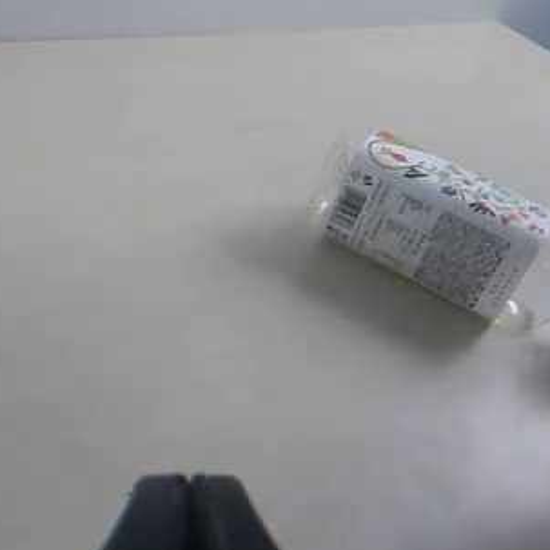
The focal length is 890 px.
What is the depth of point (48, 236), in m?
0.47
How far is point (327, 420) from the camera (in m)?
0.41
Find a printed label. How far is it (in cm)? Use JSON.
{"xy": [447, 227], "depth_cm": 48.4}
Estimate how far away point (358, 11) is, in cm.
82.0
